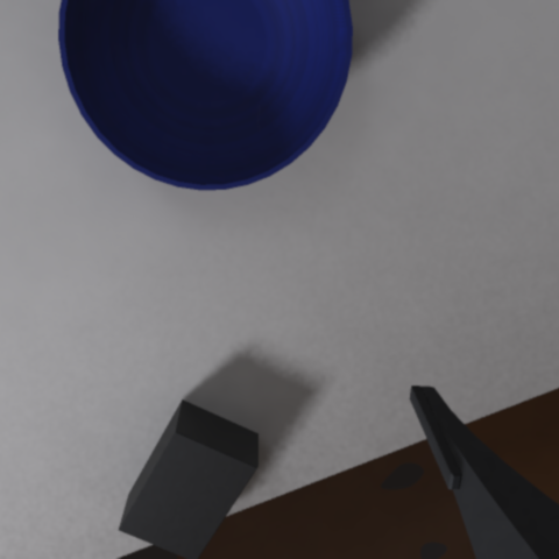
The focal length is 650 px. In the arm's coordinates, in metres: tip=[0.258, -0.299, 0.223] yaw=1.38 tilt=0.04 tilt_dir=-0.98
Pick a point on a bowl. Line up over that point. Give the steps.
Bowl: pixel (206, 82)
Spot straight below the gripper: (234, 187)
Gap right in the picture ~ -0.017 m
Gap up in the picture ~ 0.050 m
Picture right, in the arm's axes = (cos(yaw), sin(yaw)) = (cos(1.38), sin(1.38)) = (0.190, 0.982)
Picture up, in the arm's axes = (-sin(yaw), cos(yaw)) = (-0.982, 0.190)
Move = gap right * picture right + gap up * picture up = -0.017 * (0.190, 0.982) + 0.050 * (-0.982, 0.190) = (-0.052, -0.007) m
Goal = tip + move = (0.258, -0.299) + (-0.052, -0.007) = (0.206, -0.306) m
Distance to move = sqrt((-0.052)**2 + (-0.007)**2) = 0.052 m
Lined up to begin with (within 0.02 m)? 0.052 >= 0.02, so no
